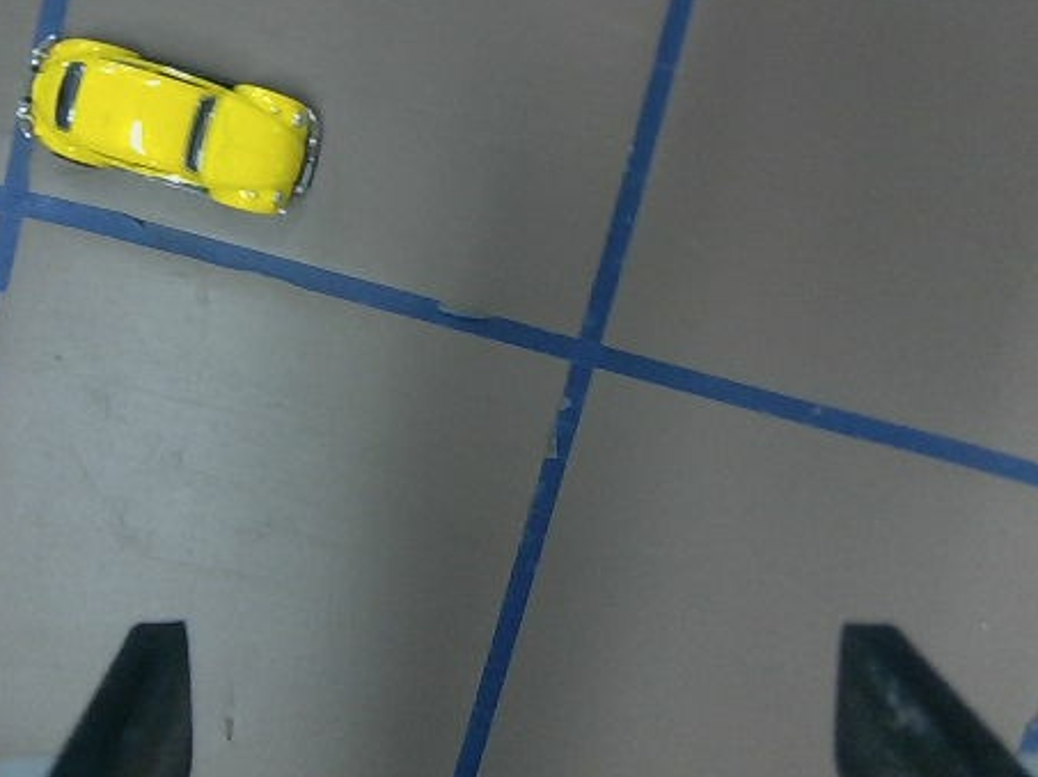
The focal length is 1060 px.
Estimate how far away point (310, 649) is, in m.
0.455
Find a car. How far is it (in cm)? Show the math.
Position in the image: (108, 108)
Edges: (31, 85), (315, 167)
Span in the image = sqrt((315 - 31)^2 + (167 - 85)^2) = 296 px
Real span ≈ 11.3 cm
Distance from the camera = focal length * real span / span in the image = 1060 * 11.3 / 296 = 40.5 cm
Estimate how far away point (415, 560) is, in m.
0.454
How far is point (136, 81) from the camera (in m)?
0.396
